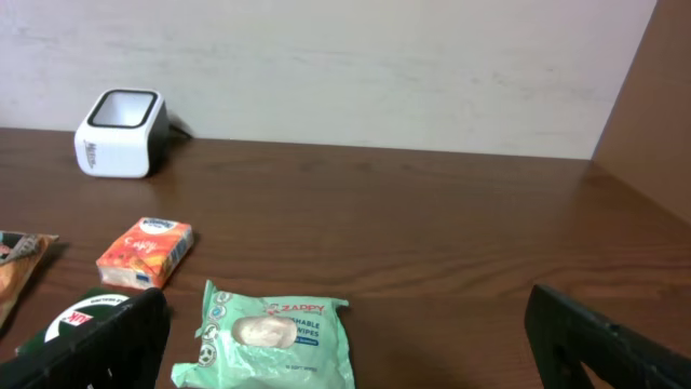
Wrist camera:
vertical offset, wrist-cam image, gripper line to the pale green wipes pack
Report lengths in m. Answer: down by 0.116
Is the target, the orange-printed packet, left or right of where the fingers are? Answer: left
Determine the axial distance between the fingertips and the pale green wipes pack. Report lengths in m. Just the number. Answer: 0.100
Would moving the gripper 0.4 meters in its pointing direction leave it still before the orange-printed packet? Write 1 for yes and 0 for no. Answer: 0
